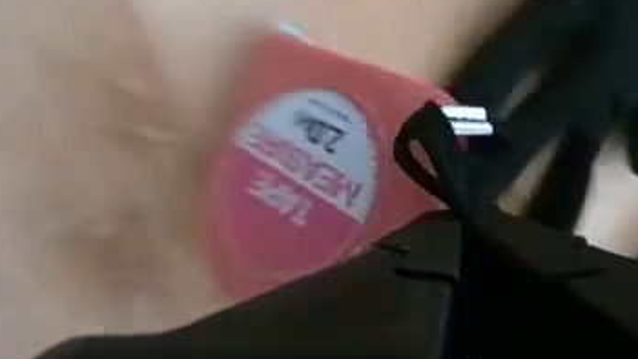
| red tape measure (x, y) | <298, 183> |
| camera depth of the spot at pixel <179, 310> | 159 mm |
